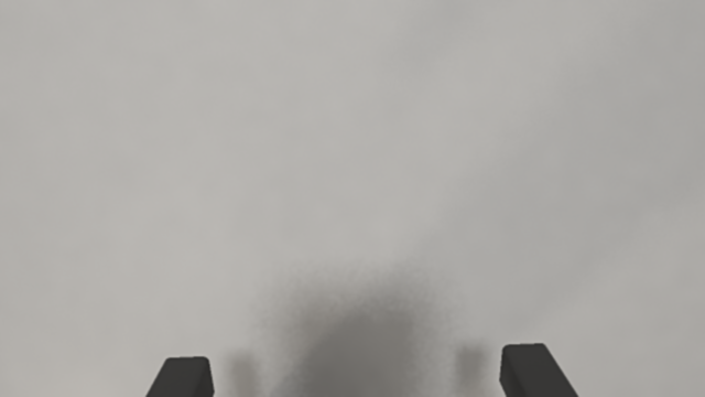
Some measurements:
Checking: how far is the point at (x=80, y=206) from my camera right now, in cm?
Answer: The depth is 14.9 cm.
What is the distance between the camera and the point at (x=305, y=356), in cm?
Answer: Looks like 16.8 cm.
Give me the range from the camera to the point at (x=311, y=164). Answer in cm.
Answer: That's 14.4 cm.
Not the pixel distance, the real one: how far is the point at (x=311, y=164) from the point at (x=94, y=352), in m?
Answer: Looks like 0.108 m.
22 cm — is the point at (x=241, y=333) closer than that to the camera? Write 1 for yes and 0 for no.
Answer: 1
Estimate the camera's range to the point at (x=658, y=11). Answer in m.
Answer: 0.130 m from the camera.
